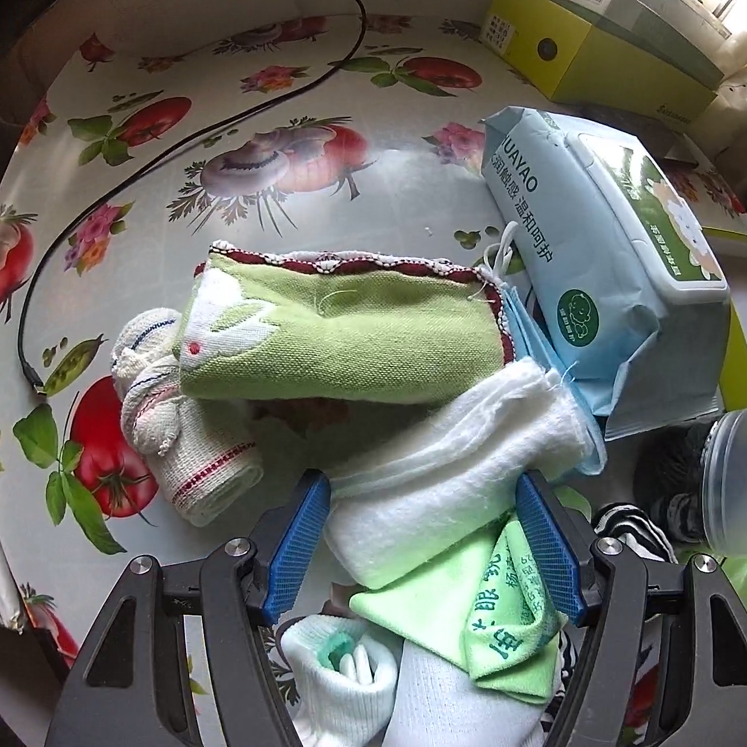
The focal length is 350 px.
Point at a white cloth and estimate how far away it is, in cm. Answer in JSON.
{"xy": [416, 493], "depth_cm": 11.1}
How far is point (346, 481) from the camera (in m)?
0.116
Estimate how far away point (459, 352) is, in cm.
11.7
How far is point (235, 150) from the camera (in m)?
0.161
